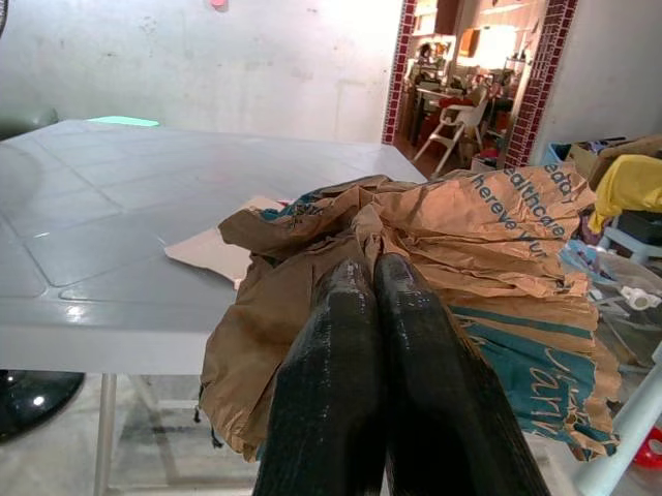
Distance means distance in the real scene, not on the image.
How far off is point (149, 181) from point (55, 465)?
753mm

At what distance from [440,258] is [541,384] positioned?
44mm

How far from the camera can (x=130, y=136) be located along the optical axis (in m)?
0.87

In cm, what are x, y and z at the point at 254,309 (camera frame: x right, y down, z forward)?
(-2.1, 1.8, 11.9)

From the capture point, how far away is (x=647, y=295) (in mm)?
1334

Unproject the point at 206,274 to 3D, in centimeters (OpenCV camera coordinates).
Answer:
(-10.7, 2.6, 36.1)

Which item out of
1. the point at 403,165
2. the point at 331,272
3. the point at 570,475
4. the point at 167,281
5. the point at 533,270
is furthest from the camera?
the point at 570,475

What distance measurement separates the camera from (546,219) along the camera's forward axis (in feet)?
0.41

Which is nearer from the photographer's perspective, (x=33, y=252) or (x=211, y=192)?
(x=33, y=252)

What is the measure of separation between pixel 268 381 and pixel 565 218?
0.325 feet

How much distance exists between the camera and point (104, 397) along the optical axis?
0.76 metres

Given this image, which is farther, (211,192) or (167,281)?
(211,192)

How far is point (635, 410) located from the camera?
86.5cm

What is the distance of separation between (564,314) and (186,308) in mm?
259

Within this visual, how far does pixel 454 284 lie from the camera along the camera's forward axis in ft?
0.42

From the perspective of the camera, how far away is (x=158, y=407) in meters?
1.05

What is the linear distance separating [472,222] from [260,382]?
7.6cm

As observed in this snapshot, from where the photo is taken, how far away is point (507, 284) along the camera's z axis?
12.8 cm

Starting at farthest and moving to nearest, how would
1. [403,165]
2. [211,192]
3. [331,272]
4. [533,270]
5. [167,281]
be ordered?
[403,165] → [211,192] → [167,281] → [533,270] → [331,272]

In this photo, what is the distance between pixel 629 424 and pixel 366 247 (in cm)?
104.8

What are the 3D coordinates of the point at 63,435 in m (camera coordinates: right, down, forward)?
(-0.638, 0.457, 0.999)

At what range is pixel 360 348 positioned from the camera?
0.06 m

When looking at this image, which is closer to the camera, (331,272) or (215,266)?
(331,272)
